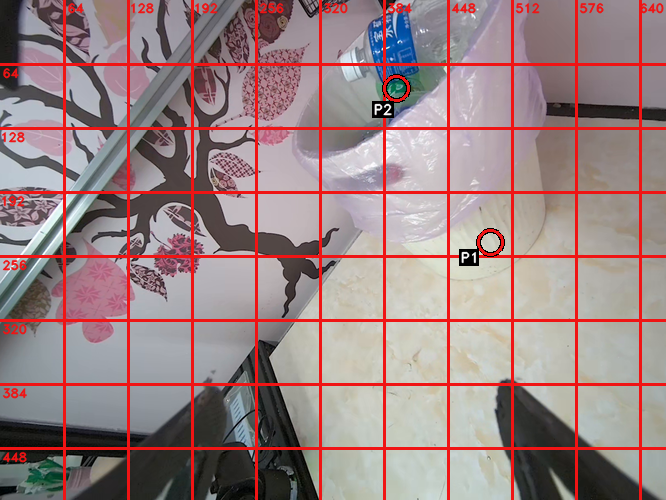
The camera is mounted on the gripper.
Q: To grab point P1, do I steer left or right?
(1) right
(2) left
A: 1
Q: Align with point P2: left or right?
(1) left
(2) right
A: 2
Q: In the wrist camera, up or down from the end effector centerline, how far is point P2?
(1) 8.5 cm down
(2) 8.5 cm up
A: 2
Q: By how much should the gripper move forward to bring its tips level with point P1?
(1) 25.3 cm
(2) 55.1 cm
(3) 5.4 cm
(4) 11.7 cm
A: 1
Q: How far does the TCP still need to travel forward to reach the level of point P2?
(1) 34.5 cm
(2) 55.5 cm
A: 1
